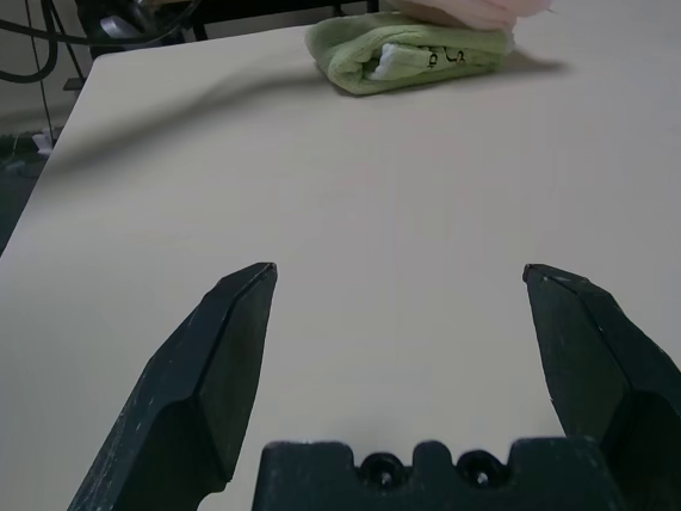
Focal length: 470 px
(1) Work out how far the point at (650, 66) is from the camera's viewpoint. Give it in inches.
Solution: It's about 18.1 in away.
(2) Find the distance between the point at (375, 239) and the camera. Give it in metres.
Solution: Maybe 0.249 m.
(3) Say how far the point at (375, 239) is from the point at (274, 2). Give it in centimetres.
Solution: Best guess: 88.4 cm.
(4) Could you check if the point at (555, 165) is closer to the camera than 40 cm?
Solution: Yes.
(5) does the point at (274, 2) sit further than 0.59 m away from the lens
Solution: Yes.
